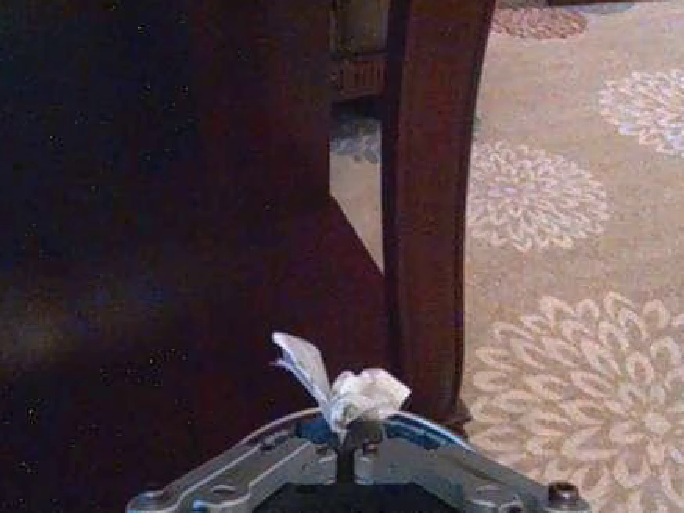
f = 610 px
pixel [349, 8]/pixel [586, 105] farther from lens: Pixel [586, 105]
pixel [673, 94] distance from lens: 55 inches
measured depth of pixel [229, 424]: 24 inches
